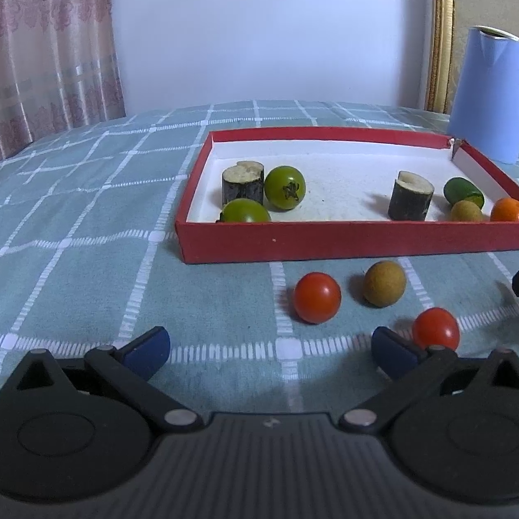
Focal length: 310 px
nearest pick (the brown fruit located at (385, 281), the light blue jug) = brown fruit
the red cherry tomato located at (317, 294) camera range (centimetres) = 15
